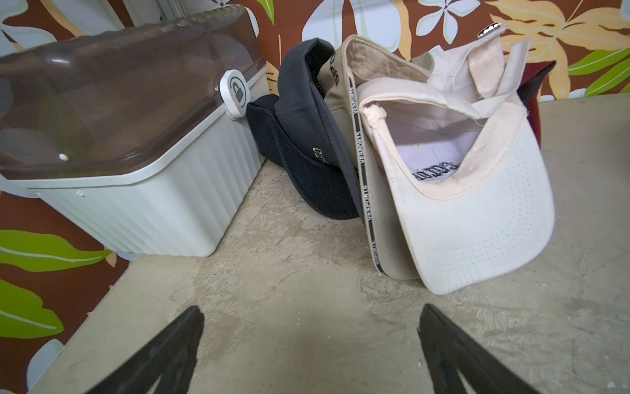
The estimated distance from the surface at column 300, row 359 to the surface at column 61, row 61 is 10 inches.
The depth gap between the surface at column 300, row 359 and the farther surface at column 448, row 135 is 3 inches.
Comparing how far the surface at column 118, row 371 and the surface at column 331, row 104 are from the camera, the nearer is the surface at column 118, row 371.
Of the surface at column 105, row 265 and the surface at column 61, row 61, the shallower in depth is the surface at column 61, row 61.
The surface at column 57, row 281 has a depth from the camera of 10 inches.
